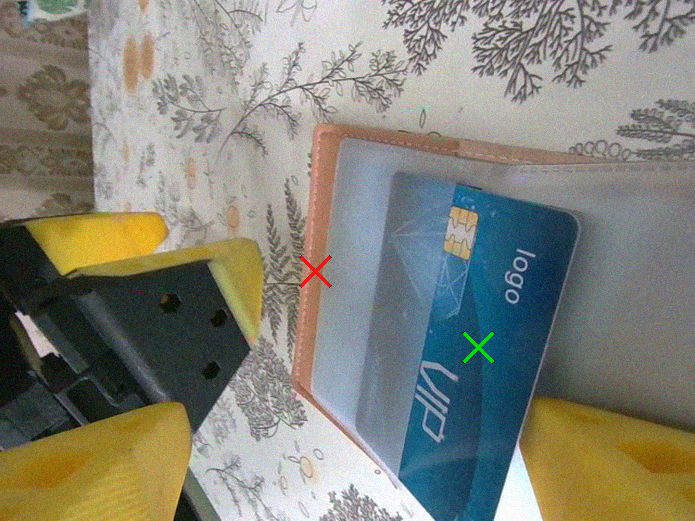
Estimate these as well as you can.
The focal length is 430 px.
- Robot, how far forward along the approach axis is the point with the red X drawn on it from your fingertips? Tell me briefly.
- About 6.9 cm.
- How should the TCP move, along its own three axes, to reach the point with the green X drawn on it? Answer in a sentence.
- The move is 2.7 cm to the right, 1.4 cm up and 0.7 cm forward.
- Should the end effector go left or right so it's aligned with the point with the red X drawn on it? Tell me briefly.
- My answer: left.
